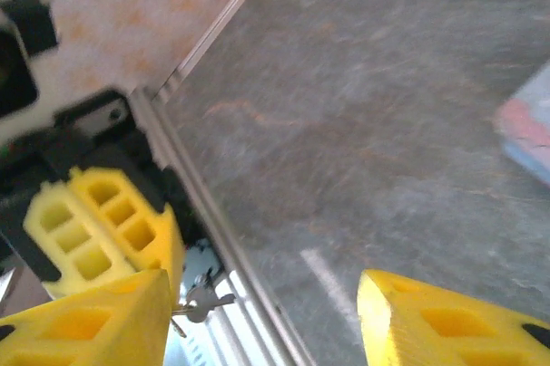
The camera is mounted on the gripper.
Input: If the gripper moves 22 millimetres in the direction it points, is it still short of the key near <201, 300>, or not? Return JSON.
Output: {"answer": true}
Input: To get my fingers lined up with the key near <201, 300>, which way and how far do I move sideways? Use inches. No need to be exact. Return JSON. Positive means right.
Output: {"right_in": -1}
